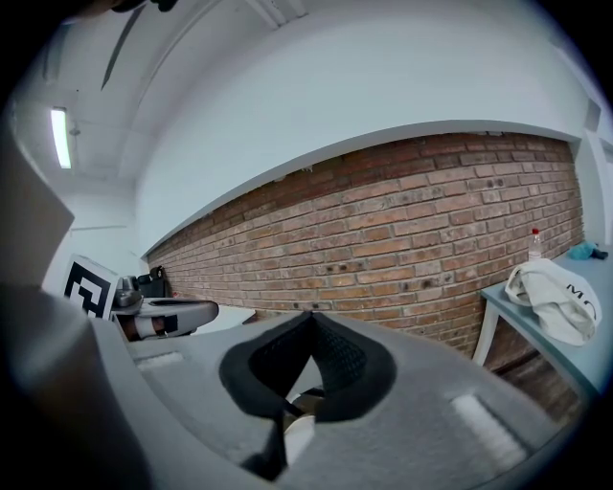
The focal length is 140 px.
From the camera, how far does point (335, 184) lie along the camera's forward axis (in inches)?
23.17

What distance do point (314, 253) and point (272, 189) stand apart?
0.384 m

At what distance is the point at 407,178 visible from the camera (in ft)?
1.578

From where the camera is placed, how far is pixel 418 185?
1.537 ft

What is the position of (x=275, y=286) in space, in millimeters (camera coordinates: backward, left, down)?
(-756, 182, 246)

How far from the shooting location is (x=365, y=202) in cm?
55.3

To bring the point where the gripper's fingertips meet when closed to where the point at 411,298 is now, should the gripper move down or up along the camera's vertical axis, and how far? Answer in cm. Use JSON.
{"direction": "down", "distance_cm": 18.6}

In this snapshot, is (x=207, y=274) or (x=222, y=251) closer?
(x=222, y=251)

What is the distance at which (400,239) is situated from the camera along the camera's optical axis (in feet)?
1.692

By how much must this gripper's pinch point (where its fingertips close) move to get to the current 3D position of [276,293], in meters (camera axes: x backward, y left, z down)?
(-0.653, 0.172, 0.232)

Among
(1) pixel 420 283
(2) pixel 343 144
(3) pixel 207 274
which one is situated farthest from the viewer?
(3) pixel 207 274

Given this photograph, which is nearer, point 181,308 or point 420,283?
point 181,308

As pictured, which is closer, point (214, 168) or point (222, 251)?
point (214, 168)

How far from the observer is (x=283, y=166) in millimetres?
533

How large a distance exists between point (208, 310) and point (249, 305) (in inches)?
31.78

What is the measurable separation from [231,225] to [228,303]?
22.84 inches

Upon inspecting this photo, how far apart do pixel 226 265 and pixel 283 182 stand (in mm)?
666

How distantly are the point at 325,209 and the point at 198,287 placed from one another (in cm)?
129.6

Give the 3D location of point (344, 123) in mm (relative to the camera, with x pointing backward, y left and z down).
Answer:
(-414, -123, -409)

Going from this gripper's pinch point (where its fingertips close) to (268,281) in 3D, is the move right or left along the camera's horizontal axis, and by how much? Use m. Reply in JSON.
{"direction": "left", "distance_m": 0.216}

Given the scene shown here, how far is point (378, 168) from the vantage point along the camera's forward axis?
517 mm

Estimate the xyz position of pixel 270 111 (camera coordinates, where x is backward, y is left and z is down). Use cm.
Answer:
(-50.9, 17.2, -58.4)

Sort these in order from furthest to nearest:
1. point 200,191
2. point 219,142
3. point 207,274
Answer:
1. point 207,274
2. point 200,191
3. point 219,142

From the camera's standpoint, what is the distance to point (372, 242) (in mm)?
560

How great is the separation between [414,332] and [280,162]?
93.9cm

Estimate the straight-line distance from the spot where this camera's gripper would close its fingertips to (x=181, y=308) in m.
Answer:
0.153

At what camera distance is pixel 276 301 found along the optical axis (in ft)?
2.510
